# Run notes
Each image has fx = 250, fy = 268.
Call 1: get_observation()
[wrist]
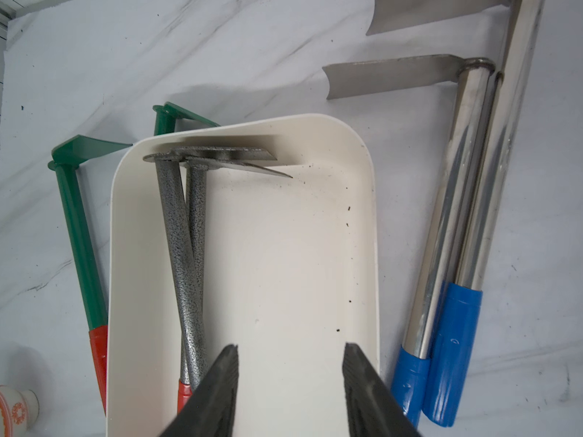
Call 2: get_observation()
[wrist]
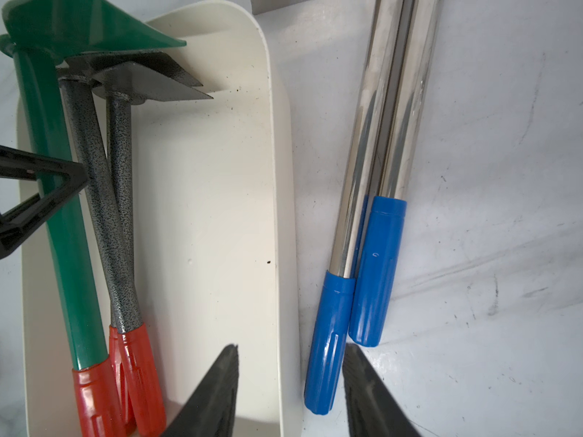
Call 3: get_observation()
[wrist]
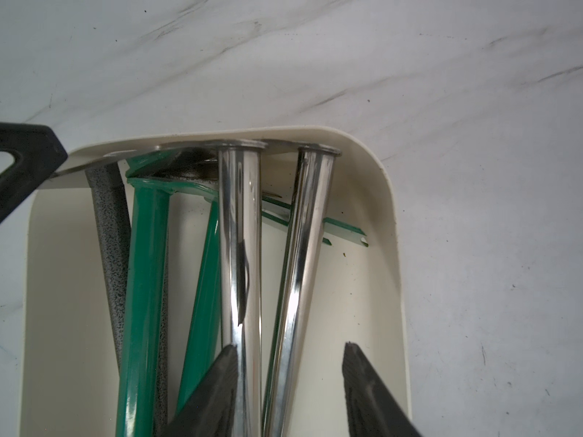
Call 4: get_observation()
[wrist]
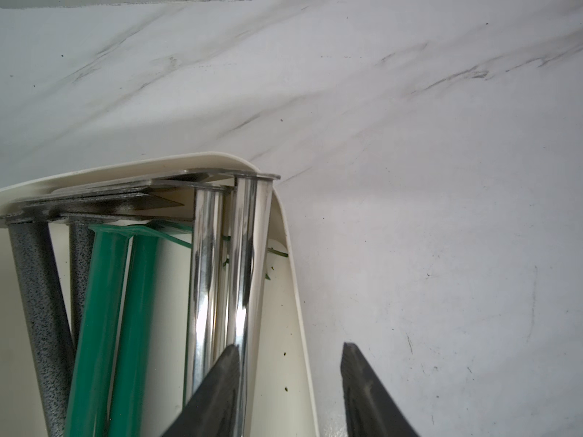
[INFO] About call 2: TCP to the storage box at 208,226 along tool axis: 16 centimetres
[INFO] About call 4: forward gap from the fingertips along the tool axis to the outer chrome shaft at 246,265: 6 centimetres
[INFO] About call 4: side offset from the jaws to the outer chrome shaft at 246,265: left: 3 centimetres
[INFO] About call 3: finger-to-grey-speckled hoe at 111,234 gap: 17 centimetres
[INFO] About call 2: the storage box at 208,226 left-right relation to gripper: left
